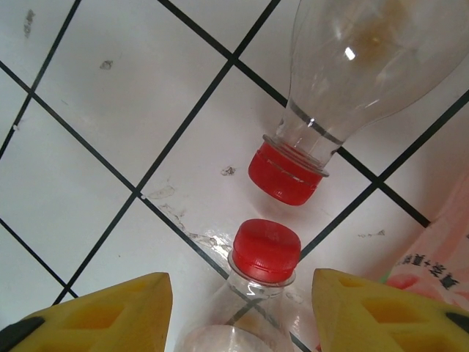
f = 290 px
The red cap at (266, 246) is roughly 2.9 centimetres across.
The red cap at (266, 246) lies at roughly 12.3 centimetres from the camera.
